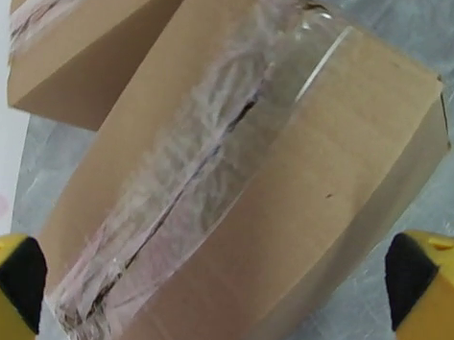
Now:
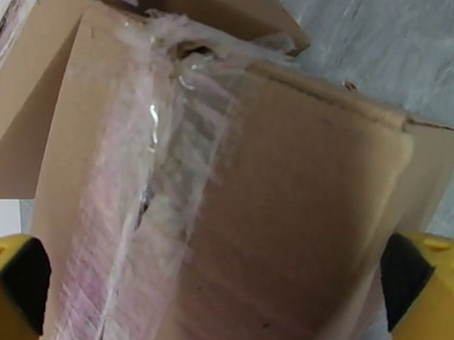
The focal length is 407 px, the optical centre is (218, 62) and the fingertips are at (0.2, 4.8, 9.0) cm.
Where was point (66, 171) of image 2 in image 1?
[165, 77]
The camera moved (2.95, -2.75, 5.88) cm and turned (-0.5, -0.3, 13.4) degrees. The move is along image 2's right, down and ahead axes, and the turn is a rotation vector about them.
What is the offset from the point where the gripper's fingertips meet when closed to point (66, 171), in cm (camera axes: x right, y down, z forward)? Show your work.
Same point in image 1: (165, 77)
Lens distortion: too large to triangulate
Estimated depth: about 14.3 cm
Right of the camera: about -5.8 cm
Down from the camera: about 4.2 cm
From the fingertips = (right, down, depth) - fingertips = (-5.8, 4.2, 14.3) - (0.2, 4.8, 9.0) = (-6.0, -0.6, 5.3) cm
Would the fingertips close on that exact spot? no
